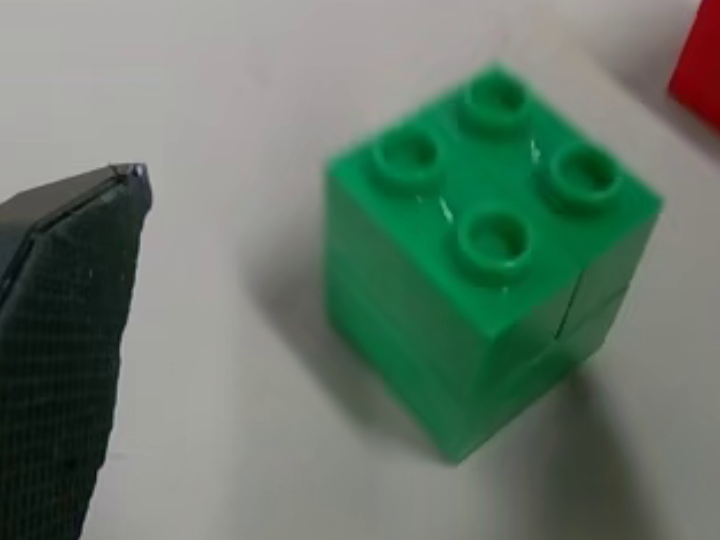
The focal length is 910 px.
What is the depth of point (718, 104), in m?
0.17
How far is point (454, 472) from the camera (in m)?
0.12
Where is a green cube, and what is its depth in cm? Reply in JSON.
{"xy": [484, 244], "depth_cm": 11.0}
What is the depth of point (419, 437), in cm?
12.5
